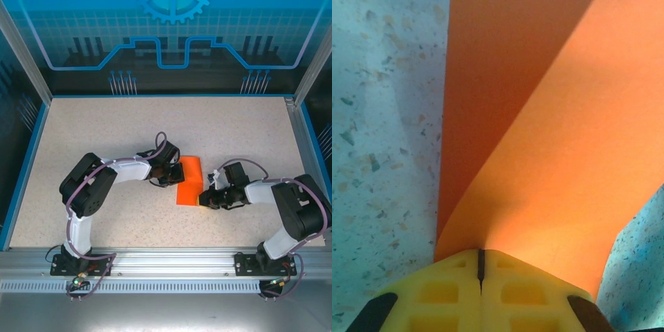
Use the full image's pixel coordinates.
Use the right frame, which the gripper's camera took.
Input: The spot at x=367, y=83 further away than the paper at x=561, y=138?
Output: No
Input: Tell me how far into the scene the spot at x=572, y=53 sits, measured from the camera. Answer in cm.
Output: ~9.0 cm
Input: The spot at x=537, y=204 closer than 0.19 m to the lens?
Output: Yes
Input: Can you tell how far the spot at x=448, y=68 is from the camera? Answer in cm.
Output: ~7.0 cm
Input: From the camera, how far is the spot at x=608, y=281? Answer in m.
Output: ~0.159 m
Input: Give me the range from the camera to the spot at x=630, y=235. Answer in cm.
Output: ~16.0 cm
